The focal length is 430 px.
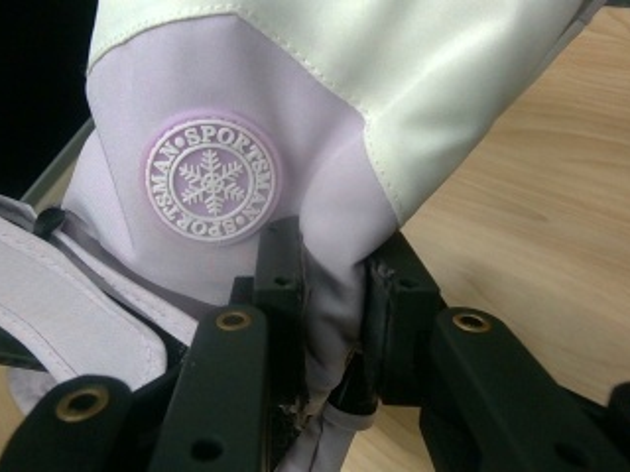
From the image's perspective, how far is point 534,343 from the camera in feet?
0.815

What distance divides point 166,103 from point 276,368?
54mm

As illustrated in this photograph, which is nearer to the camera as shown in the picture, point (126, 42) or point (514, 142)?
point (126, 42)

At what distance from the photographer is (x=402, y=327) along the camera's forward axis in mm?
80

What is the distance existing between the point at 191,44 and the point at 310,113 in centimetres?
2.5

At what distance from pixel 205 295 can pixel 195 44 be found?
0.183 ft

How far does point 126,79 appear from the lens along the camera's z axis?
7.9 cm

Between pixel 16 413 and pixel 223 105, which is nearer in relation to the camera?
pixel 223 105

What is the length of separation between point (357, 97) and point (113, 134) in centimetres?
4.9

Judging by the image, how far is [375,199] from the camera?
8.4cm

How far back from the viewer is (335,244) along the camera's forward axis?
0.290ft

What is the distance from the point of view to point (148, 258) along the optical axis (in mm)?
94

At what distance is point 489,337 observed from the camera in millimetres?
70

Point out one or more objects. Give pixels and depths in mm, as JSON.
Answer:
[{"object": "glove", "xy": [341, 79], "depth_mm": 78}, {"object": "round snowflake badge", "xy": [209, 181], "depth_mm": 86}]

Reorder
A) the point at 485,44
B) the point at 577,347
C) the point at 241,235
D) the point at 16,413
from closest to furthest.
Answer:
the point at 485,44, the point at 241,235, the point at 577,347, the point at 16,413

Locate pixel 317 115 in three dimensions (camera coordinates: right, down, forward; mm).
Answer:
(0, -23, 83)

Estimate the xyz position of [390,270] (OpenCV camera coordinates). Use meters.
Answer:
(0.015, 0.007, 0.084)

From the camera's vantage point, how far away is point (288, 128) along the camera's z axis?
3.31 inches
